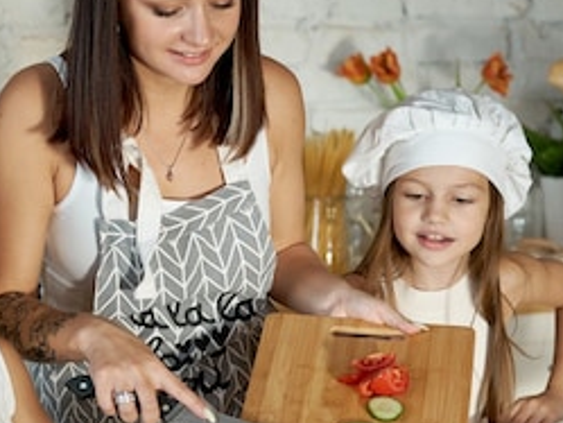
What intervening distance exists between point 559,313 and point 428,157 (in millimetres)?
498

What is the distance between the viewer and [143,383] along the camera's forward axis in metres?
2.16

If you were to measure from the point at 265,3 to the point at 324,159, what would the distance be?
0.39 meters

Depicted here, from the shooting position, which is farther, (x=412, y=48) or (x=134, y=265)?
(x=412, y=48)

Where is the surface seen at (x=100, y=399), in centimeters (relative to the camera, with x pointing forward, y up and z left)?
(216, -22, 21)

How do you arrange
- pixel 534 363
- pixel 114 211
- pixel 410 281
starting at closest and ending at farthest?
pixel 114 211, pixel 410 281, pixel 534 363

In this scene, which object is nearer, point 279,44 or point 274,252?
point 274,252

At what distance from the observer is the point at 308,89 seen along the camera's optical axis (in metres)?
4.00

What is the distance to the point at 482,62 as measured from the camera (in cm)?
416

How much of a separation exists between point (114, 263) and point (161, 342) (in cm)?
13

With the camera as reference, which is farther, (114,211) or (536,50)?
(536,50)

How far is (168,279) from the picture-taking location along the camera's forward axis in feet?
8.36

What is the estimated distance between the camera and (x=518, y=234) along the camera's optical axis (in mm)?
4103

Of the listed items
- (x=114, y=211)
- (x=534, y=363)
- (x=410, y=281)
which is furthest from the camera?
(x=534, y=363)

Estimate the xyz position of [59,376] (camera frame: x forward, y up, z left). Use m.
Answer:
(2.60, -0.23, 0.31)

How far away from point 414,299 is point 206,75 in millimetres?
659

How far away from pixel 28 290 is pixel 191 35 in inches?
16.2

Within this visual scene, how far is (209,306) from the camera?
8.49 feet

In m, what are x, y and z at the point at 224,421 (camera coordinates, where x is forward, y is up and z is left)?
(2.16, -0.24, 0.06)

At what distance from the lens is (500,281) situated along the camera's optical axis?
3.05 meters

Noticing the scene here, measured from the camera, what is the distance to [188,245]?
2563 millimetres

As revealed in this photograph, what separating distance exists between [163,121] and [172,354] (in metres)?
0.32

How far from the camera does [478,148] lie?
2865mm
